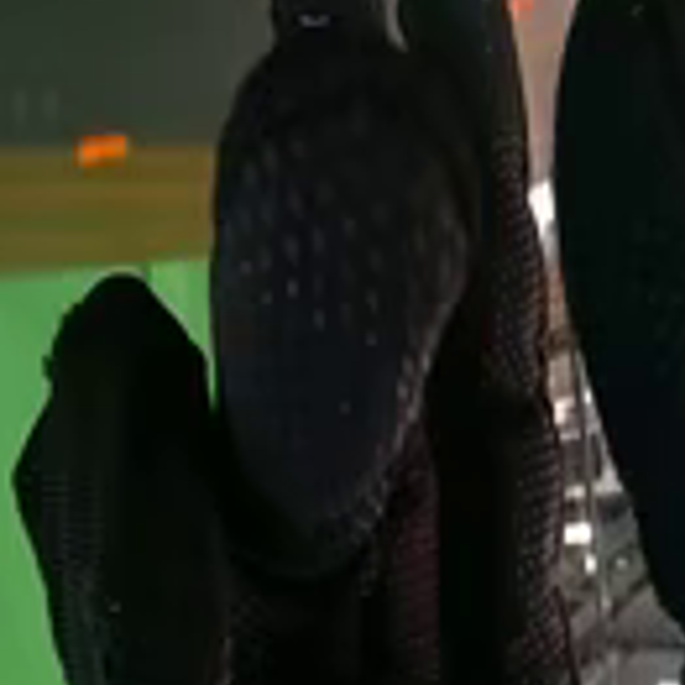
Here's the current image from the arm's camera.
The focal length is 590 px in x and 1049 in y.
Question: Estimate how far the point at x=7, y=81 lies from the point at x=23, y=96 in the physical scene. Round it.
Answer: 0.01 metres

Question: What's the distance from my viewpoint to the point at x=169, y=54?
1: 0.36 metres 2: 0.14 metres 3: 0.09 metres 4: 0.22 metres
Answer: 4

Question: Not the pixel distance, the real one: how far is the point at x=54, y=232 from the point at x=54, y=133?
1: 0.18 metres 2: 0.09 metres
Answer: 2

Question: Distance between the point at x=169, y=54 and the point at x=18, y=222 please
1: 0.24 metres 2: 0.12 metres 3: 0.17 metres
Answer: 2

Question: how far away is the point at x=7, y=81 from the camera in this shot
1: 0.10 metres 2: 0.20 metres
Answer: 2

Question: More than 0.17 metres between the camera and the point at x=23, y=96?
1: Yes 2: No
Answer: 1

